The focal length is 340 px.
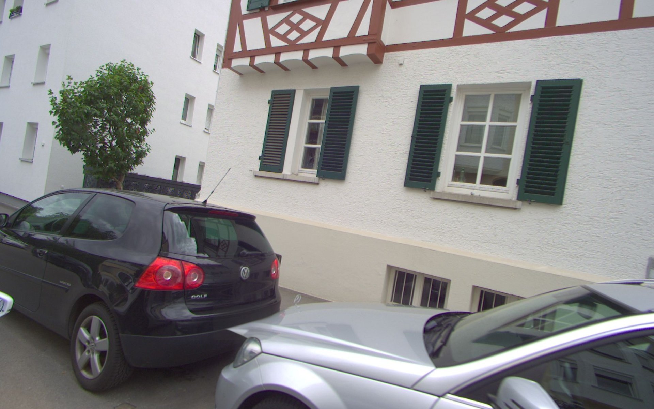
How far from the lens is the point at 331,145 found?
19.5 feet

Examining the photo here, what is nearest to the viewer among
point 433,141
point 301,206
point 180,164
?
point 433,141

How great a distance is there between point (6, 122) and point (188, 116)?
265 inches

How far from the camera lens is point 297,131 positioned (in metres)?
6.50

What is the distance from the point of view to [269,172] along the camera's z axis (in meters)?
6.86

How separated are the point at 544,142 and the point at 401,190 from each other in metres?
1.99

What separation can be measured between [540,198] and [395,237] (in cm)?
201

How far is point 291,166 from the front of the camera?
6480 millimetres

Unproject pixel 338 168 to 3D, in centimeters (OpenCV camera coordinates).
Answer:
(18, -75, 582)

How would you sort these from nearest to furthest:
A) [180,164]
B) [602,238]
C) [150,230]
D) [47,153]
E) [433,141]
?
1. [150,230]
2. [602,238]
3. [433,141]
4. [47,153]
5. [180,164]

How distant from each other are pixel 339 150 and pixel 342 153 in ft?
0.31

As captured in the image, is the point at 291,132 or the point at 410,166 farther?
the point at 291,132

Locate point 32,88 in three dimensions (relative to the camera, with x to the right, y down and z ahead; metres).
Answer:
(-10.74, -4.39, 12.19)

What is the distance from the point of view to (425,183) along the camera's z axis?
5.06 metres

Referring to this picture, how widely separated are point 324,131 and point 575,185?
12.5 ft

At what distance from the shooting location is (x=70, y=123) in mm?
9184

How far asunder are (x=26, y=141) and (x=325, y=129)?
1268cm

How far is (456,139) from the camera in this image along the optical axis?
203 inches

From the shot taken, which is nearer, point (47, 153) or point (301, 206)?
point (301, 206)

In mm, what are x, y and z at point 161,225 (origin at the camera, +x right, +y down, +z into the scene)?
(-1322, 88, 2671)

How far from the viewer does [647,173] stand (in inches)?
153

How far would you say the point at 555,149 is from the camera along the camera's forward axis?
427cm

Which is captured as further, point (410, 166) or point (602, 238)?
point (410, 166)
